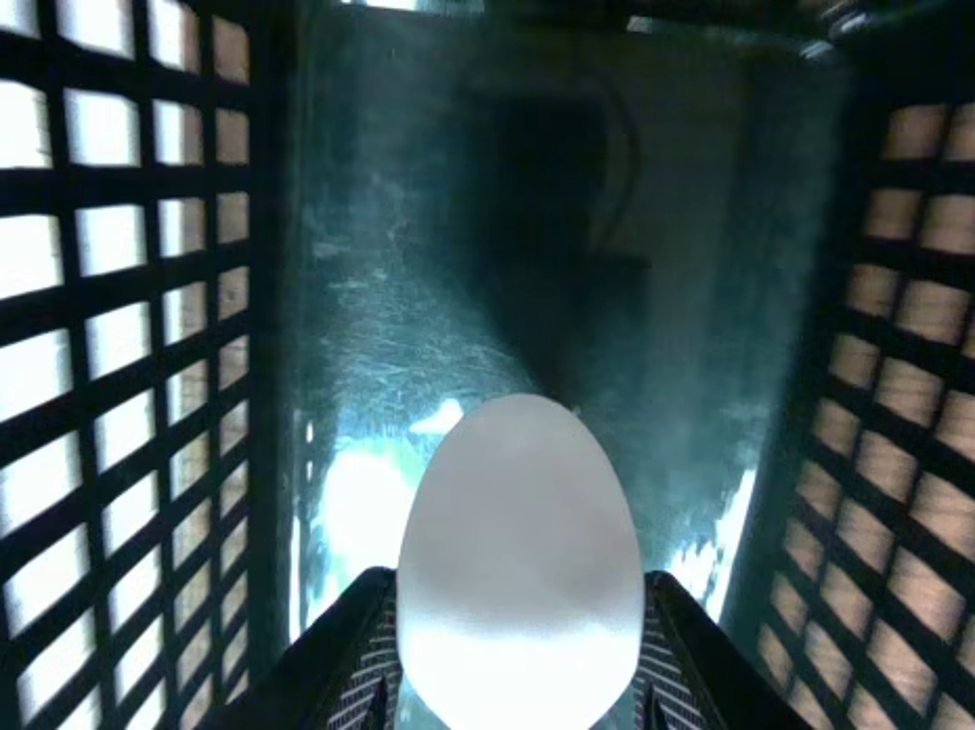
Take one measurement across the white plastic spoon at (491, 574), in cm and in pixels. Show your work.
True size ≈ 3.4 cm
Edge pixels: (399, 574), (640, 574)
Apparent size = 640 - 399 = 241 px
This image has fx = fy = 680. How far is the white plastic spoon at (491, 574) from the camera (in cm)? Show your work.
Distance = focal length × true size / apparent size = 680 × 3.4 / 241 = 9.6 cm
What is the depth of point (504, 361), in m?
0.14
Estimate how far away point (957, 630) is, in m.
0.09
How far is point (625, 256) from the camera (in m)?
0.13
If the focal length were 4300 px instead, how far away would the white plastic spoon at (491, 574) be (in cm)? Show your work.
Distance = focal length × true size / apparent size = 4300 × 3.4 / 241 = 60.7 cm
